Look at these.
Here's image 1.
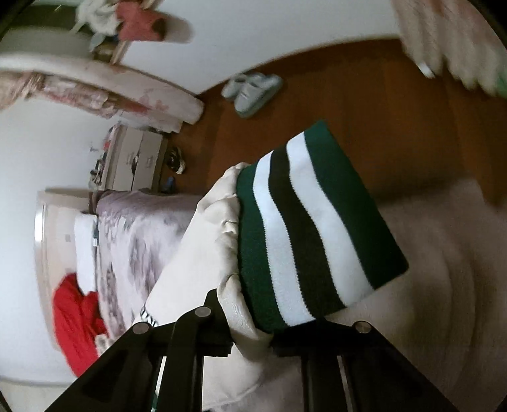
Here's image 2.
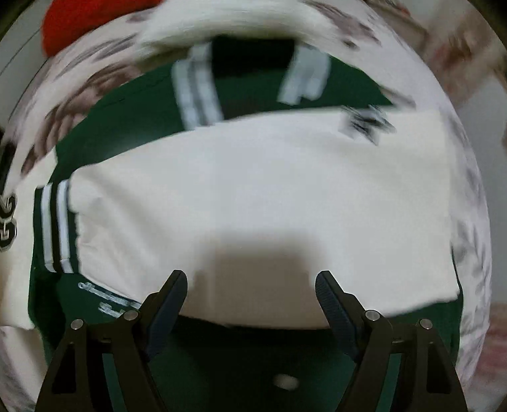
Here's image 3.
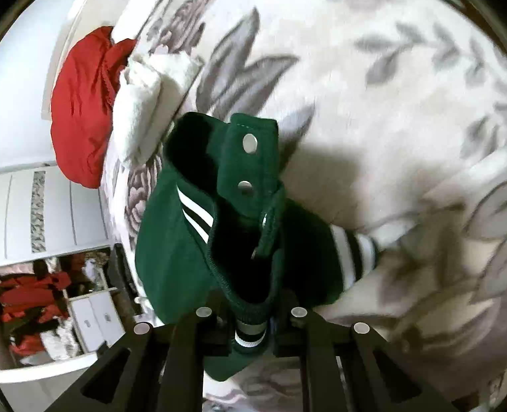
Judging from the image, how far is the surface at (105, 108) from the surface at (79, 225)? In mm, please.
1167
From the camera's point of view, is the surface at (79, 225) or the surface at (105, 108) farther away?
surface at (79, 225)
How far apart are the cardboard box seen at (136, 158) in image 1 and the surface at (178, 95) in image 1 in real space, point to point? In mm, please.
517
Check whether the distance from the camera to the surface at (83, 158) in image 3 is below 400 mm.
Nope
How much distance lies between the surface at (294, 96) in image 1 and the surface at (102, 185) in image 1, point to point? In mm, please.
1195
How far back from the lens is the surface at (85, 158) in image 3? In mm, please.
781
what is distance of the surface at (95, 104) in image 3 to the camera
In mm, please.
673
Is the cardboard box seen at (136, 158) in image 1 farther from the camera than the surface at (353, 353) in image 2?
Yep
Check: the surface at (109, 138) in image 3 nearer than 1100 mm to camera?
Yep
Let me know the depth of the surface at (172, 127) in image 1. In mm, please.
1213
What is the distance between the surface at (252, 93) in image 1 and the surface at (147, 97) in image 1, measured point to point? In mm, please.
602
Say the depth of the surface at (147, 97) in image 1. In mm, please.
903
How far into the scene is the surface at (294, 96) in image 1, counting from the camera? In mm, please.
702
